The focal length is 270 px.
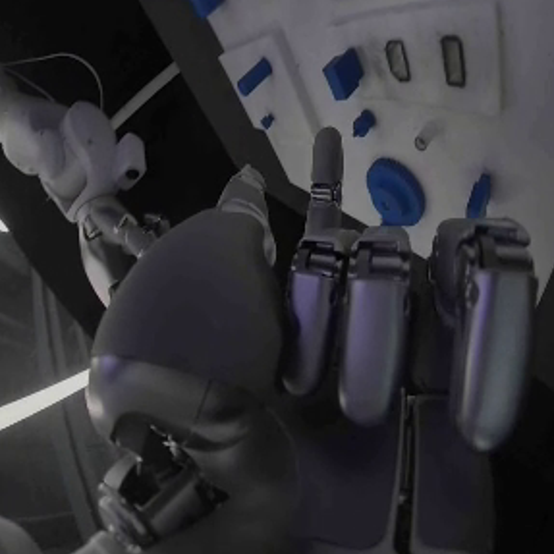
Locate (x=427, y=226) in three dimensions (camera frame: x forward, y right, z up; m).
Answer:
(0.237, 0.149, 0.034)

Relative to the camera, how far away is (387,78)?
0.481 ft

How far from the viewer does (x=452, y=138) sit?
0.479 ft

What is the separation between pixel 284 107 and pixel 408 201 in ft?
0.528

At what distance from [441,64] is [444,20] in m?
0.023

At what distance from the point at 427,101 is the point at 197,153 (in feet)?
5.602

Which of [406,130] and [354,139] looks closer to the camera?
[406,130]

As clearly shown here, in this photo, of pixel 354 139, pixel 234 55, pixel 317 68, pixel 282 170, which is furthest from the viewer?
pixel 282 170

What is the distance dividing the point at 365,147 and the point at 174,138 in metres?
1.680

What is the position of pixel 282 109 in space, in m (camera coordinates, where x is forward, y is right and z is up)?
(0.282, 0.008, 0.156)

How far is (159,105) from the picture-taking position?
4.910 ft

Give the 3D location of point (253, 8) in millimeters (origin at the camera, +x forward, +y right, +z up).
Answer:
(204, -22, 211)

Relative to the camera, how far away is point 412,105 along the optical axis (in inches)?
6.14

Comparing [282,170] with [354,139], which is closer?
[354,139]

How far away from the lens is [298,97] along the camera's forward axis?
0.243m

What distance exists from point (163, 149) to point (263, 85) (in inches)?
60.29

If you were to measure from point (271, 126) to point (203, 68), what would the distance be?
0.243 m

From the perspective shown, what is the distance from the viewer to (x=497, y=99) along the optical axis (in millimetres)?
95

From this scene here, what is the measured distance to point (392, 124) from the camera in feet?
0.606

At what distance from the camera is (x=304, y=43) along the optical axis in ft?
0.638

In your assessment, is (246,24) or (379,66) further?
(246,24)

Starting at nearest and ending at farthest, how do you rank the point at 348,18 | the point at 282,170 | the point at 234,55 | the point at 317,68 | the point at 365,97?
the point at 348,18, the point at 365,97, the point at 317,68, the point at 234,55, the point at 282,170

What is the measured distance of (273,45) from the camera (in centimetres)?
20.9
